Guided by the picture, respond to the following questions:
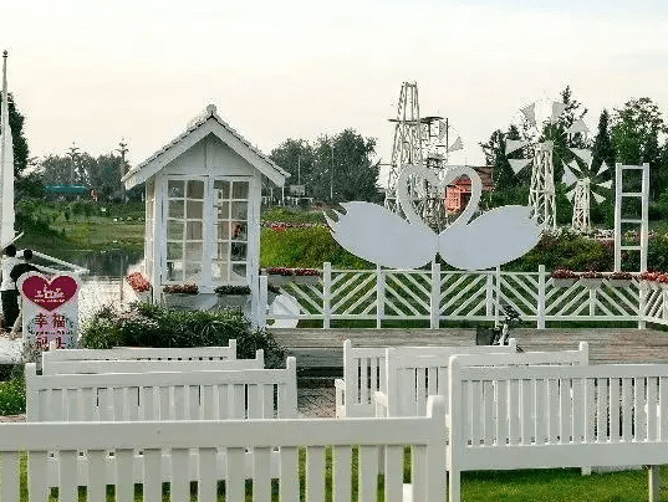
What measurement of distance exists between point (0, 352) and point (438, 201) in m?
11.1

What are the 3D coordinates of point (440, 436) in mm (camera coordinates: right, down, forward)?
(336, 584, 4292)

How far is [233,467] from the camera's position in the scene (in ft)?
13.9

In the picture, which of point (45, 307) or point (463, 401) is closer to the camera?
point (463, 401)

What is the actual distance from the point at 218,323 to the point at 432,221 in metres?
15.5

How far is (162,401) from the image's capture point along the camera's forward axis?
7407mm

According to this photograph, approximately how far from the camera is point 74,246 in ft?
221

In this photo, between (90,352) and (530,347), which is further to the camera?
(530,347)

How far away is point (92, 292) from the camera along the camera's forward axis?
104 ft

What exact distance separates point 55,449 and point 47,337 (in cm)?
1192

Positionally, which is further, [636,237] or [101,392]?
[636,237]

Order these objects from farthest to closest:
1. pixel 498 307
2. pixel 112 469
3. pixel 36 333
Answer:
1. pixel 498 307
2. pixel 36 333
3. pixel 112 469

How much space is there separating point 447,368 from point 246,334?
640 centimetres

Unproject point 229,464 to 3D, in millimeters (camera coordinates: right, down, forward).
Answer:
(-329, 673, 4316)

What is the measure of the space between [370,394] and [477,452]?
2548 mm

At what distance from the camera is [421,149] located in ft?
112

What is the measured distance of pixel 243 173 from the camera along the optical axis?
17388 mm

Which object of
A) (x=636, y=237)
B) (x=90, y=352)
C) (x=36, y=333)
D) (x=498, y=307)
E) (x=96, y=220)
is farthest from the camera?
(x=96, y=220)

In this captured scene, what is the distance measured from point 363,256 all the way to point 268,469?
14949 millimetres

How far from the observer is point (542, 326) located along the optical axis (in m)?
21.9

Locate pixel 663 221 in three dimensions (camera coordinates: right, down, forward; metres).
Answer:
(11.75, -1.04, 48.85)

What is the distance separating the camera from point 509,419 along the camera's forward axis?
7402mm

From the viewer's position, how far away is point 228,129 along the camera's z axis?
1698 centimetres
